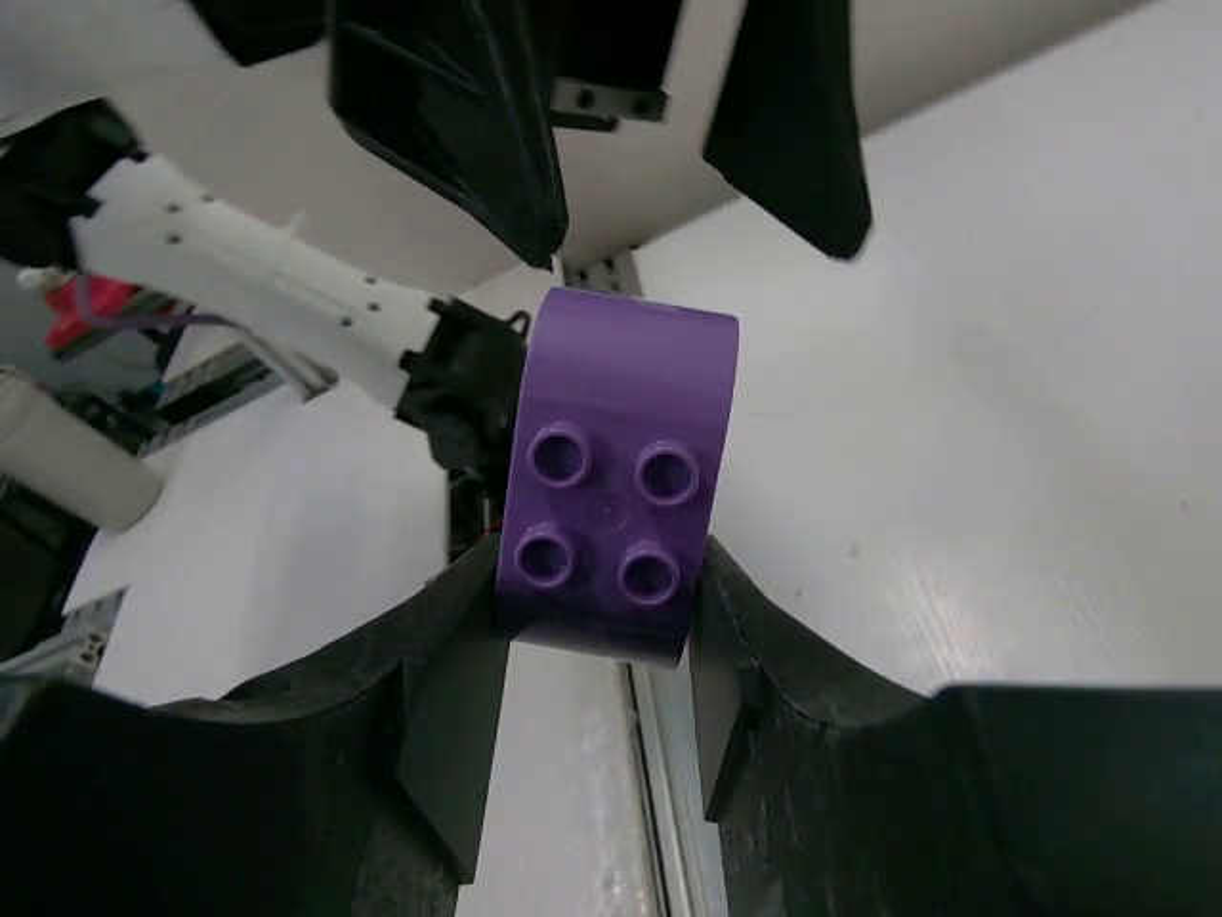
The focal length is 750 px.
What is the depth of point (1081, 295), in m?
0.466
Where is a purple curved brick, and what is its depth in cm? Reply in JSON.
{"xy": [631, 377], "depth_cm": 11.4}
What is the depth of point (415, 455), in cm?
66.3
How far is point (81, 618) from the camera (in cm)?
73.9
